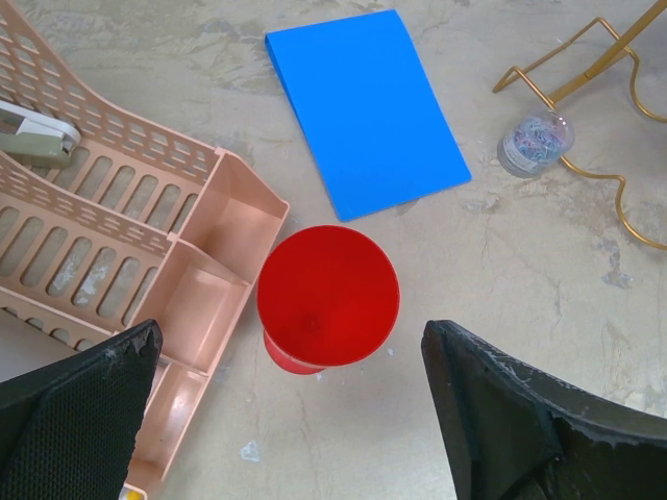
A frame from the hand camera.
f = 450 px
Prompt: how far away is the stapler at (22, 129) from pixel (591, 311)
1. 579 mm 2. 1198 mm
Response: 1

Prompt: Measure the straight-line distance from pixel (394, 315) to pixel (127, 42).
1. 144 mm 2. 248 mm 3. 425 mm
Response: 3

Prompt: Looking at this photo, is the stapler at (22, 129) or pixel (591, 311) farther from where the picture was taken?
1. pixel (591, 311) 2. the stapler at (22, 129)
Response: 1

